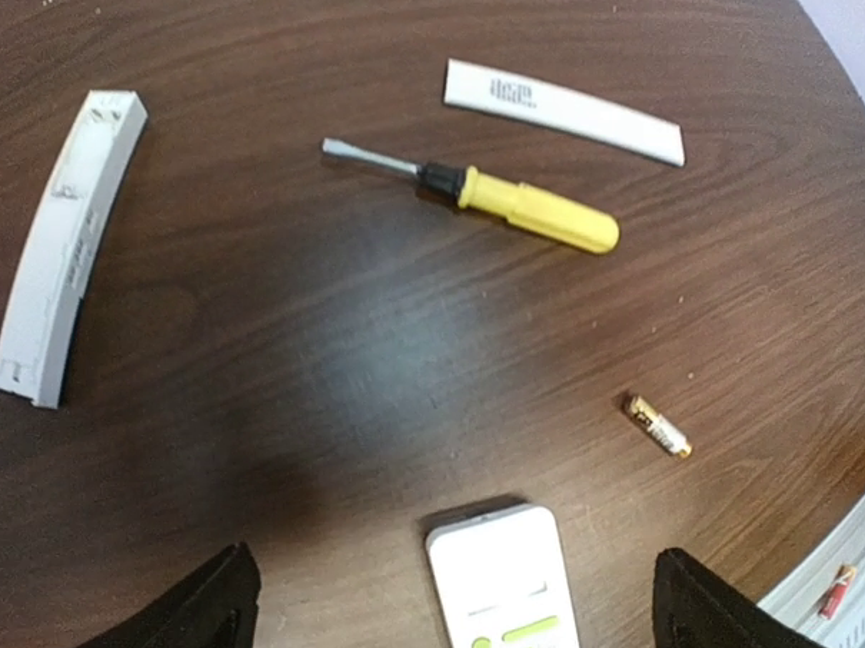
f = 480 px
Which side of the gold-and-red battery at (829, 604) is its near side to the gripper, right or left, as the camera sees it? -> left
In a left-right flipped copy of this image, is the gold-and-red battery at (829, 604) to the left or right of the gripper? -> left
